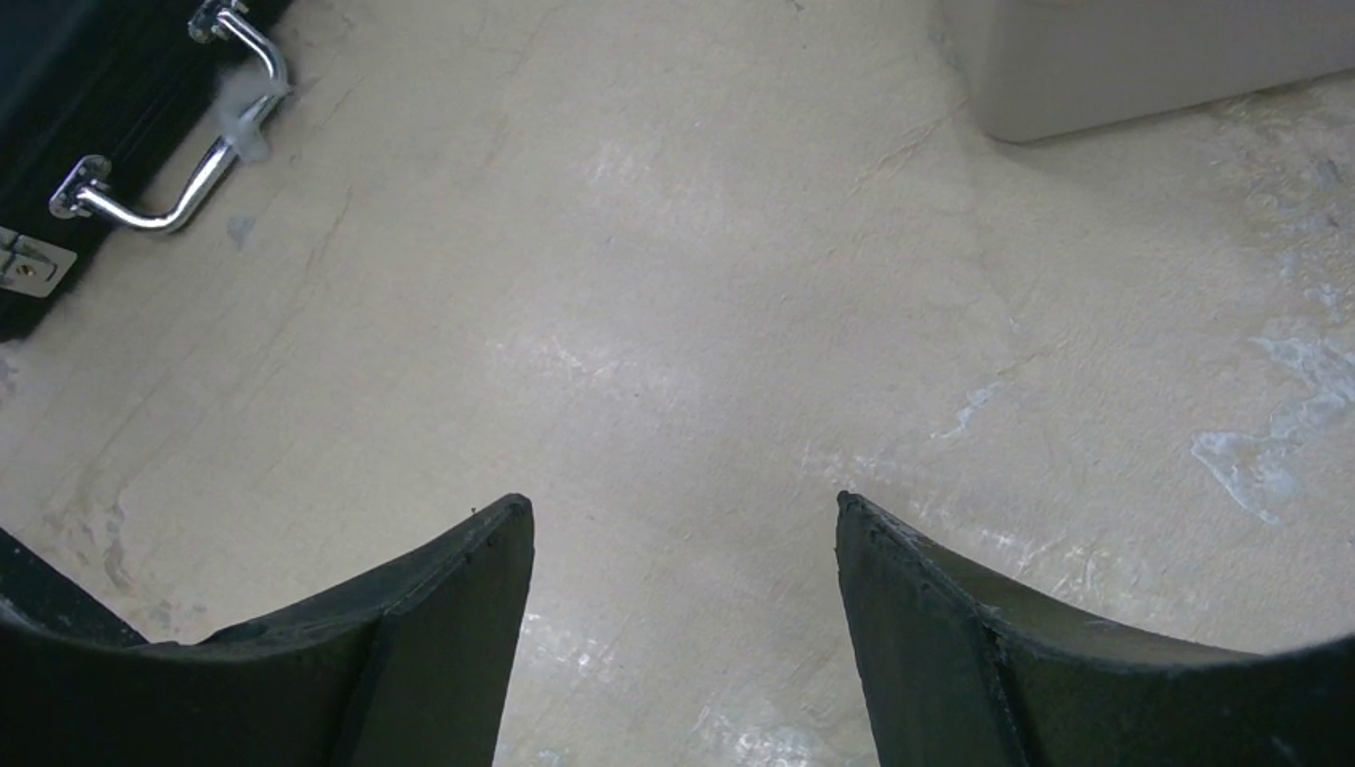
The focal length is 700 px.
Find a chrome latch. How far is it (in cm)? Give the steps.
Location: (35, 262)
Opposite edges: (21, 293), (39, 240)
Size in the image = √((39 - 21)² + (293 - 240)²) = 56 px
True size ≈ 2.7 cm
Distance = focal length × true size / size in the image = 700 × 2.7 / 56 = 33.8 cm
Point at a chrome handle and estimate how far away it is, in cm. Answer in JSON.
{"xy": [82, 198], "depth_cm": 31.6}
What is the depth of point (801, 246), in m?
0.26
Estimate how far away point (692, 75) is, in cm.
28.3
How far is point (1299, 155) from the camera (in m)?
0.22
